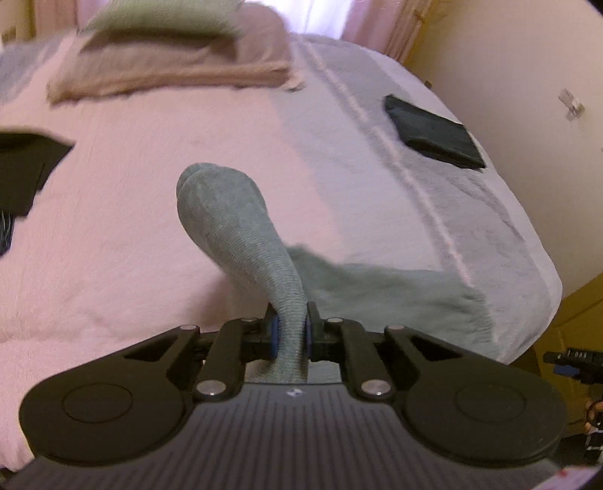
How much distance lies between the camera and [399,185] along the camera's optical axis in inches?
22.99

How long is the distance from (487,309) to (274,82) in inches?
29.40

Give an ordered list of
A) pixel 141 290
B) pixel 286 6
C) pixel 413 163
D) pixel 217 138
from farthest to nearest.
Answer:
pixel 286 6 > pixel 413 163 > pixel 217 138 > pixel 141 290

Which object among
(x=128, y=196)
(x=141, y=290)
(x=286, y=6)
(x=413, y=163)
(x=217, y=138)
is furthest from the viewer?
(x=286, y=6)

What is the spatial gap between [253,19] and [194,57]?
0.719 feet

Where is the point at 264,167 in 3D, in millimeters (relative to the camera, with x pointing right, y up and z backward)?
(-61, 143, -511)

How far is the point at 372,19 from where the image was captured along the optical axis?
148.5 centimetres

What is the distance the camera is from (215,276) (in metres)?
0.356

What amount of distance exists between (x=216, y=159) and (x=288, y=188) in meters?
0.149

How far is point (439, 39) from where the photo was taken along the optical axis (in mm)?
1514

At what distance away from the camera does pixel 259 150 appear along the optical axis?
1.759 feet

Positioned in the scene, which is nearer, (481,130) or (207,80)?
(207,80)

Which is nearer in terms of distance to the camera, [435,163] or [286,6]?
[435,163]

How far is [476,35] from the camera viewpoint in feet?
4.006

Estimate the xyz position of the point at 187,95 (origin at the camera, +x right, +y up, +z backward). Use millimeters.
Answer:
(-276, 378, -604)

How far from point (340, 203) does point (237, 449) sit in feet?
1.574

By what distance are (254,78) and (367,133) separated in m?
0.341

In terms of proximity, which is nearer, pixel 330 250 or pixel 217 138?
pixel 330 250

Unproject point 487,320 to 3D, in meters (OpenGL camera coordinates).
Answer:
(0.321, -0.129, -0.378)

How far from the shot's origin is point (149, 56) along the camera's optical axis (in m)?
0.526

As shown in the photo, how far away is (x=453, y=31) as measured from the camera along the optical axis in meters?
1.371

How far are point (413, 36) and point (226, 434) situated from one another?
7.844 ft

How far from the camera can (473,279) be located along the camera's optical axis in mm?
476
